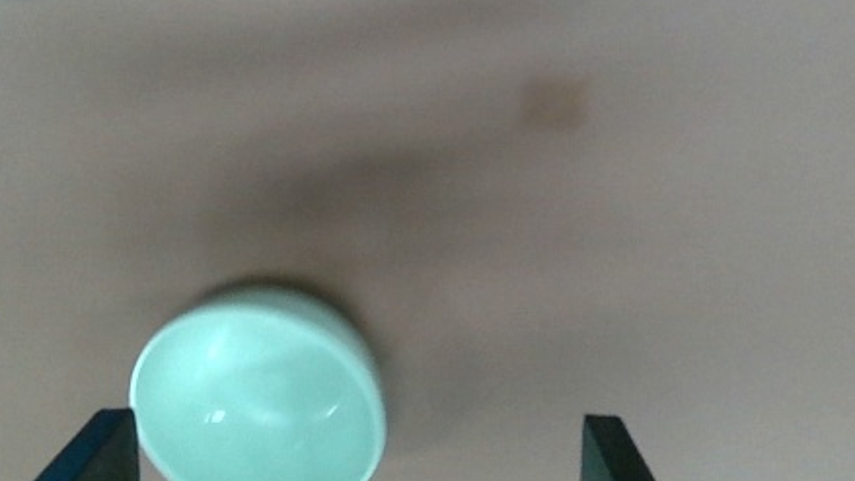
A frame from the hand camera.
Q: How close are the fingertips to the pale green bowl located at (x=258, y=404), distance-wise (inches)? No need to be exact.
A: 11 in
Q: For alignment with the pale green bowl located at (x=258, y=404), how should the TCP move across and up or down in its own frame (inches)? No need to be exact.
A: left: 3 in, then down: 4 in
